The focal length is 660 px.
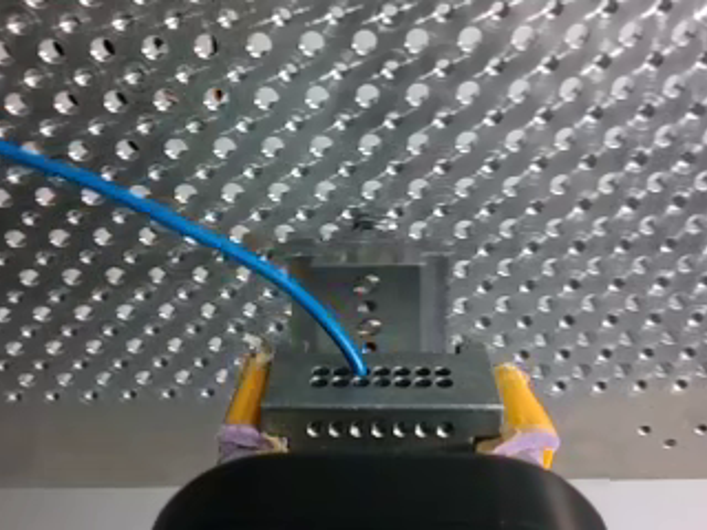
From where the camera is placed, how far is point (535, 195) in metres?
0.282

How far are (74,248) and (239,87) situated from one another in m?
0.105

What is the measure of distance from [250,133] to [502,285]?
130 millimetres

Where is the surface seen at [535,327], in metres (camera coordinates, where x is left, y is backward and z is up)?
(-0.086, -0.312, -0.030)

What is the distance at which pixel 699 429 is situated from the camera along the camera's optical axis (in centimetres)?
34.8

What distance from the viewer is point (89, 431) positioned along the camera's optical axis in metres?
0.339

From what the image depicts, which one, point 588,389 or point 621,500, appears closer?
point 588,389

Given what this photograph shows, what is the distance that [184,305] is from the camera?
0.306 m

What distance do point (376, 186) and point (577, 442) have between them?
7.15 inches

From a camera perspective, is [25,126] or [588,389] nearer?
[25,126]

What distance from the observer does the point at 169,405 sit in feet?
1.081

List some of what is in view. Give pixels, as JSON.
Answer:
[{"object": "grey connector block", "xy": [378, 391]}, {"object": "blue cable", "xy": [124, 199]}]

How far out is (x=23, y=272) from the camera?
11.81 inches

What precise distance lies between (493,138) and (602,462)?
19.6 cm

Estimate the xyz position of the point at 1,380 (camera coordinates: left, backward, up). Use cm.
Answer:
(17.0, -32.6, -5.6)

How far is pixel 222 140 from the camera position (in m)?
0.270

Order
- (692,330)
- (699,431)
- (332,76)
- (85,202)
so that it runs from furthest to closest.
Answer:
(699,431) → (692,330) → (85,202) → (332,76)

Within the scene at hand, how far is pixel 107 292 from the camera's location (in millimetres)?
305
